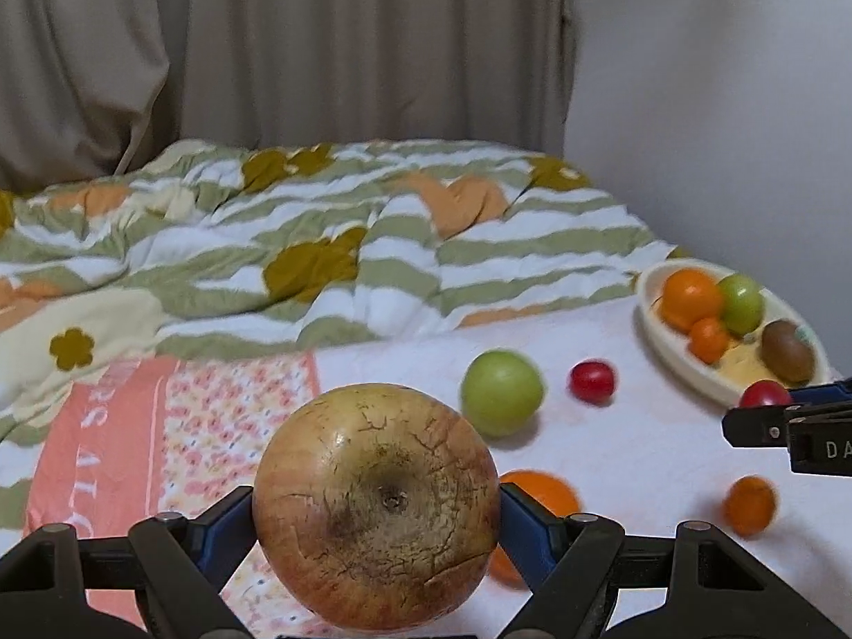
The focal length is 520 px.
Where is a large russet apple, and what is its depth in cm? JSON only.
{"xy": [376, 508], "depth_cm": 12.0}
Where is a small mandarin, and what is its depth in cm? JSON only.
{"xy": [751, 505], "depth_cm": 24.9}
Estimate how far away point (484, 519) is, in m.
0.126
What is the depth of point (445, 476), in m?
0.126
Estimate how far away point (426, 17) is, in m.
1.149
